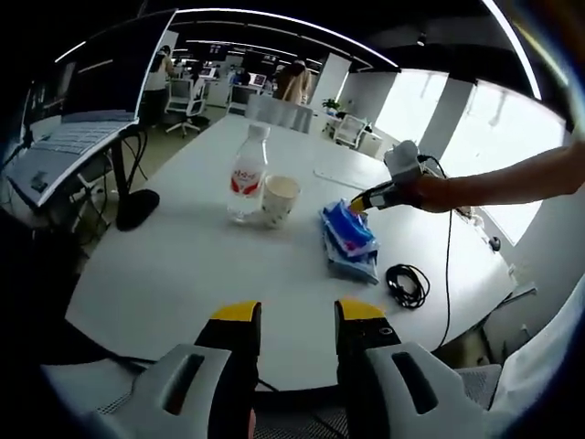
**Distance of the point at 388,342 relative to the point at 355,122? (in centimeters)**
about 365.5 cm

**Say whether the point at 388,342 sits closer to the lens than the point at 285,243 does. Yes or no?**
yes

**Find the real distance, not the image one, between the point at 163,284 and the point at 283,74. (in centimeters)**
about 296.9 cm

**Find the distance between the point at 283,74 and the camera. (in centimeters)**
about 223.2 cm

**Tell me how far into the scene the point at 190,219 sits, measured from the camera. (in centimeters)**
about 30.4 cm

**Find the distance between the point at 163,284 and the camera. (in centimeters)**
about 19.8 cm

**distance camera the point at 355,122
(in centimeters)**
about 309.2 cm

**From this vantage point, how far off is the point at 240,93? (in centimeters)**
about 238.1 cm

